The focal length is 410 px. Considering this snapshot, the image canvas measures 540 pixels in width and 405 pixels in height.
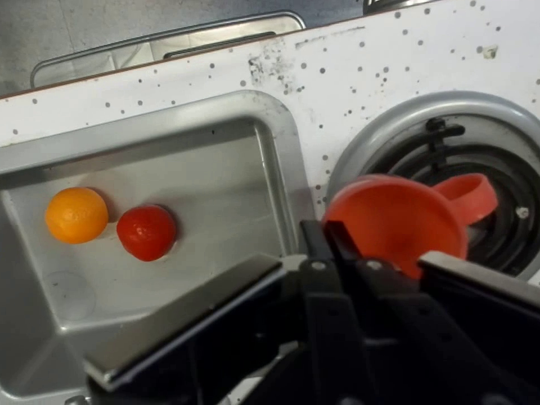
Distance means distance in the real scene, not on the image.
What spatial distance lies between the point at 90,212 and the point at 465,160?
24.7cm

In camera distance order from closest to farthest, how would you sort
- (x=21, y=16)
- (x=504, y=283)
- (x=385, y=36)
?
(x=504, y=283) < (x=385, y=36) < (x=21, y=16)

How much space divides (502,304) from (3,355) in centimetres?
31.6

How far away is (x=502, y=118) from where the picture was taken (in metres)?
0.223

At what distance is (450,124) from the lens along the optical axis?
8.91 inches

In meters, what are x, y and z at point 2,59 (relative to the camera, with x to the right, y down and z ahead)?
(-0.479, -0.256, 0.726)

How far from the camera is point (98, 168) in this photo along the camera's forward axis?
0.305 m

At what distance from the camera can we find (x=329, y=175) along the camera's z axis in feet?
0.810

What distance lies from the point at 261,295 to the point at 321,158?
145mm

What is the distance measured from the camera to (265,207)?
0.307m

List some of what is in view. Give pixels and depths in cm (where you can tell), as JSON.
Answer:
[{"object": "stove burner", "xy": [495, 168], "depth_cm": 22.7}, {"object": "orange cup", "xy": [399, 224]}]

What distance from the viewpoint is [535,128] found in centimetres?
22.5

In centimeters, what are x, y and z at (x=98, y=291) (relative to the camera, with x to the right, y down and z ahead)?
(-14.0, 7.3, 33.4)

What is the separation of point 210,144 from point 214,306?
0.209 m

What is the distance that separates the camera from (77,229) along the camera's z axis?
291 mm

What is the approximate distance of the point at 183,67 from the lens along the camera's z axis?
23.3 cm

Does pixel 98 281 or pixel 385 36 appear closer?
pixel 385 36

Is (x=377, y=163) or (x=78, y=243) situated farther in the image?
(x=78, y=243)
